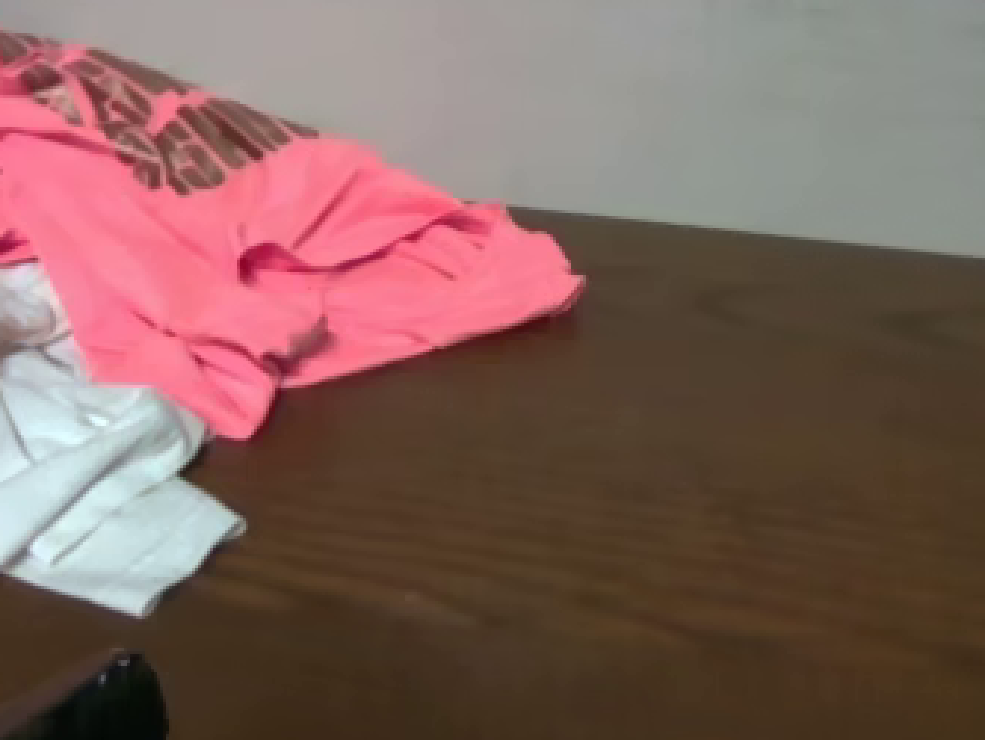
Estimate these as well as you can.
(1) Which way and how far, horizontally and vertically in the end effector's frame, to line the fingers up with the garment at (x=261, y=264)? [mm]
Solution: left by 166, then down by 95
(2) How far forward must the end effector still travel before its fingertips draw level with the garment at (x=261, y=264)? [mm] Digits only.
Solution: 368
